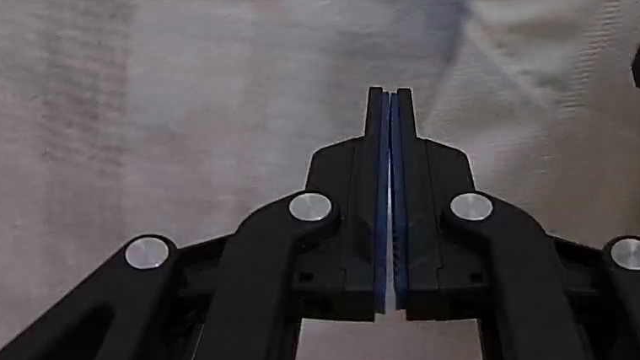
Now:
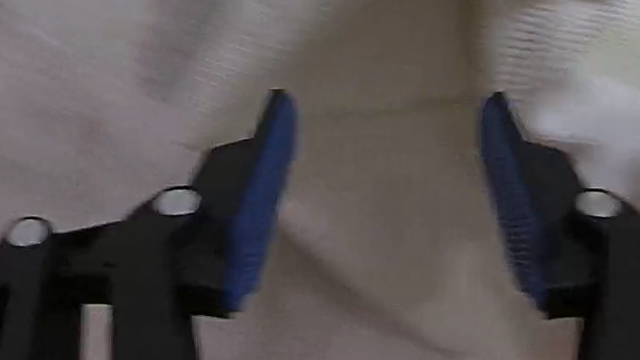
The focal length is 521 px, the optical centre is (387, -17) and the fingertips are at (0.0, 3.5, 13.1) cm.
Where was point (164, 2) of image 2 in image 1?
[311, 93]
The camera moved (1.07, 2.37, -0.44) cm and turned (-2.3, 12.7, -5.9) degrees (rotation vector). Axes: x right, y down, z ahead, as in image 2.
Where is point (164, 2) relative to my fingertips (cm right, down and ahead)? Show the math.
Same point in image 1: (311, 93)
Lens distortion: significant, but it mostly cancels in the depth
With the camera's turn undone = (311, 93) rotated by (2.3, -12.7, 5.9) degrees = (178, 62)
Parallax in y = 62 − 2 = 60 px
Pixels from centre = 62 − (-17) = 79 px
Depth = (focal length × move down − pixels from centre × move ahead) ÷ parallax = (521 × 2.37 − 79 × (-0.44)) ÷ 60 = (1234.77 − (-34.76)) ÷ 60 = 1269.53 ÷ 60 = 21.2 cm
Right of the camera ≈ -9.7 cm
Down from the camera ≈ 0.8 cm
From the fingertips = (right, down, depth) − fingertips = (-9.7, 0.8, 21.2) − (0.0, 3.5, 13.1) = (-9.7, -2.7, 8.1) cm
Is that point where the fingertips would close? no
